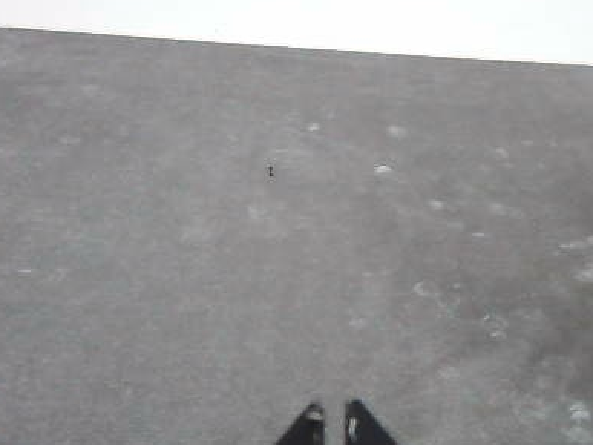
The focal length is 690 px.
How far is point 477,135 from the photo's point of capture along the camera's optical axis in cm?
54.5

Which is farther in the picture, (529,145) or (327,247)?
(529,145)

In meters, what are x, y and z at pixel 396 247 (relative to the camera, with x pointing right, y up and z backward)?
(0.057, -0.015, -0.397)

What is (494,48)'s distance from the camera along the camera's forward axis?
2.363 ft

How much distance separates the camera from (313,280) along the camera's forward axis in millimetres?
365

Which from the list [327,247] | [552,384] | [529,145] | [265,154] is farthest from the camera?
[529,145]

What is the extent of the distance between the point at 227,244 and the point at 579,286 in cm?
19.5

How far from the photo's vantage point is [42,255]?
376 mm

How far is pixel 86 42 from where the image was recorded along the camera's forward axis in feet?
2.296

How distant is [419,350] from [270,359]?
0.069m

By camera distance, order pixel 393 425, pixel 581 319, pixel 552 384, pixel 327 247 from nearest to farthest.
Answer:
pixel 393 425 → pixel 552 384 → pixel 581 319 → pixel 327 247

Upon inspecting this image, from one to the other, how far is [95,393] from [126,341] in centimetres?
3.4

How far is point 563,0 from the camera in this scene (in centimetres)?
69.4

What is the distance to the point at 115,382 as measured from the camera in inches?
11.61

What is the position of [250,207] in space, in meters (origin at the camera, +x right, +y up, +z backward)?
(-0.028, 0.009, -0.430)

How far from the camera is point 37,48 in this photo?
67.8 centimetres

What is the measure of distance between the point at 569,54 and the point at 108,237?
539 millimetres

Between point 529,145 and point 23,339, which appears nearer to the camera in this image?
point 23,339

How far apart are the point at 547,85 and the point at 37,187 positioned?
46.8 centimetres

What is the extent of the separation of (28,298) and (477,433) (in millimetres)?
219

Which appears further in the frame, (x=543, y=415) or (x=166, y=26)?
(x=166, y=26)

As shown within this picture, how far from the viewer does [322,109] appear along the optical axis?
57.8 cm

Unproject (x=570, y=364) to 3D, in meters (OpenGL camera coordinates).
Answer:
(0.127, -0.066, -0.314)
